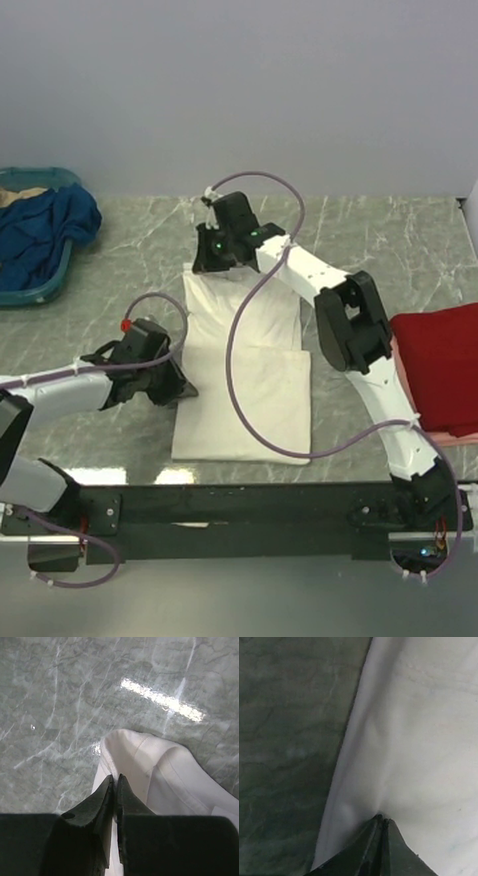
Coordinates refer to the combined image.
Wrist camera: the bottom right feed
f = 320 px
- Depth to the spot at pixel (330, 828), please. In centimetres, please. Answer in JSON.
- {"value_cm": 13.6}
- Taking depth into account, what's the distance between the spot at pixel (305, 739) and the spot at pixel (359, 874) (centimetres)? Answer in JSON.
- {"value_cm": 5.5}
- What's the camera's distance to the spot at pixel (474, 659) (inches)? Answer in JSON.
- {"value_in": 5.0}
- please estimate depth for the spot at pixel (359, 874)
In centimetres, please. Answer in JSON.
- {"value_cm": 8.0}
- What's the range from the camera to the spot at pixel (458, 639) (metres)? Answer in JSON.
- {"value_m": 0.121}
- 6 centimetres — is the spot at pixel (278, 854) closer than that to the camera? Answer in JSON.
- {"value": false}
